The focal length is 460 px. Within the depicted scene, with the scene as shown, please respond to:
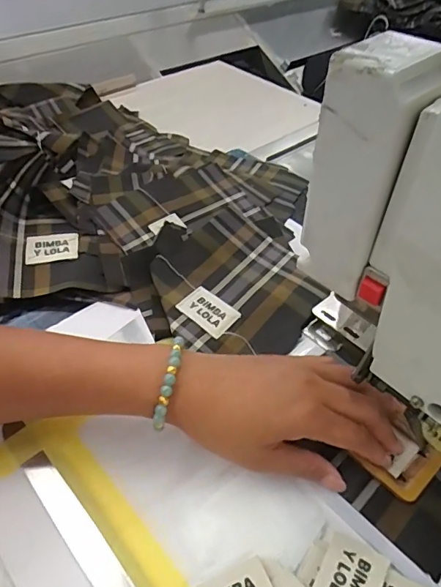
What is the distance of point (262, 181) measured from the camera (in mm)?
595

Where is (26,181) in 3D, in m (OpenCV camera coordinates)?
(-0.198, -0.114, 0.471)

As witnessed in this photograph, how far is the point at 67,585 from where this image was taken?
28.2cm

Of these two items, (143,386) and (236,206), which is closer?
(143,386)

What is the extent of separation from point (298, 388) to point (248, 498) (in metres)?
0.082

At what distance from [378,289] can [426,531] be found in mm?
190

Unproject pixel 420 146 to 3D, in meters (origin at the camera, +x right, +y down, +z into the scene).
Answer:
(0.086, -0.063, 0.198)

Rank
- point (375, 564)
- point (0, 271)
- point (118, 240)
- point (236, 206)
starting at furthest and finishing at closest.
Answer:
point (236, 206)
point (118, 240)
point (0, 271)
point (375, 564)

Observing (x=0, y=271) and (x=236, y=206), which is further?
(x=236, y=206)

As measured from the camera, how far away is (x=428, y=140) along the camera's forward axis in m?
0.193

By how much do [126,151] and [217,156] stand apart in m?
0.122

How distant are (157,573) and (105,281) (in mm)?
246

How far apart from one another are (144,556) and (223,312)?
198 millimetres

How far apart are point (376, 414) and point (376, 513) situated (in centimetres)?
6.6

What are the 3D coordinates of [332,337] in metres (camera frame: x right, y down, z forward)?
(0.099, 0.039, 0.410)

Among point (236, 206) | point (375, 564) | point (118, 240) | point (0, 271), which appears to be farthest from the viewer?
point (236, 206)

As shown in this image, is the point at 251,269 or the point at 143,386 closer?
the point at 143,386

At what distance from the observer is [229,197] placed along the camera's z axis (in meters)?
0.537

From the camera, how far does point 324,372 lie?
0.316 m

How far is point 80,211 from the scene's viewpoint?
48.2cm

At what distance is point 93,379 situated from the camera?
290 mm

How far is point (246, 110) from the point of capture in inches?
31.60

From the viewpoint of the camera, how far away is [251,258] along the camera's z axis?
460 millimetres
